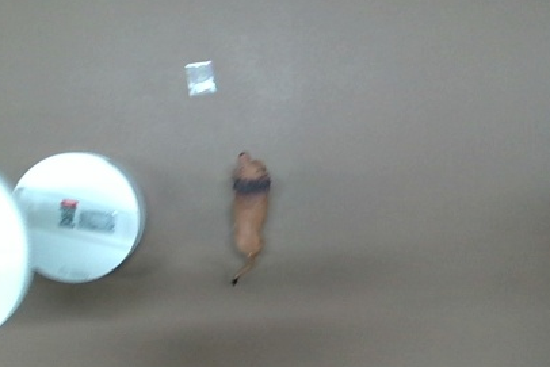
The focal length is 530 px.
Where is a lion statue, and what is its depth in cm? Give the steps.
Position in the image: (248, 217)
Edge pixels: (232, 218), (266, 218)
Apparent span = 266 - 232 = 34 px
Real span ≈ 3.0 cm
Depth = focal length · real span / apparent span = 530 · 3.0 / 34 = 46.8 cm
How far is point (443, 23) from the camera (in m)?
0.499
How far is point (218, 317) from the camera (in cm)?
52.1
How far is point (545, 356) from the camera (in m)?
0.534
